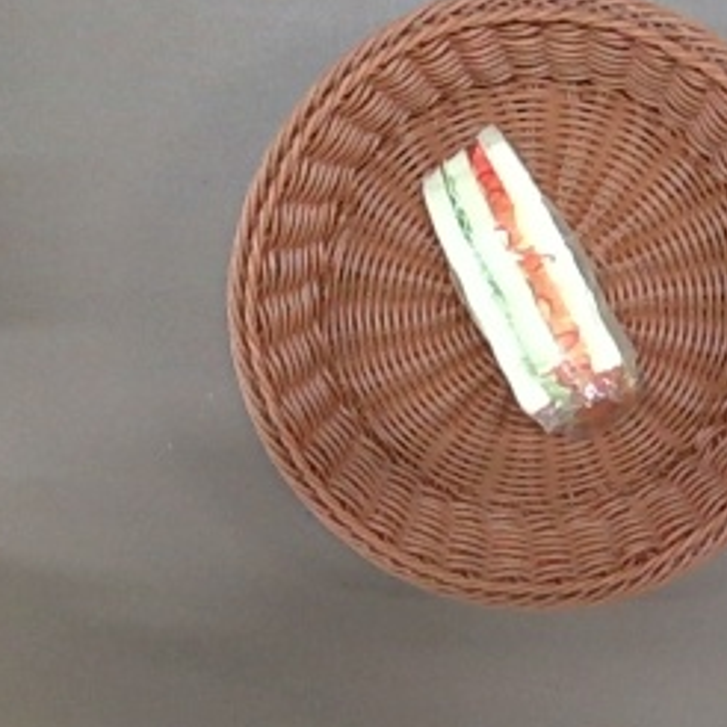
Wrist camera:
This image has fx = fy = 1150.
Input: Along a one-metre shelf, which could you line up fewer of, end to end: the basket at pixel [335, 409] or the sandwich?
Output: The basket
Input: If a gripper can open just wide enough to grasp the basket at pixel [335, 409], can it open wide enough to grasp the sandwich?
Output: Yes
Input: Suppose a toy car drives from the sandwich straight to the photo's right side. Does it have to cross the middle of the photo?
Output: No
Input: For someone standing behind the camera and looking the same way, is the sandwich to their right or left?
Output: Right
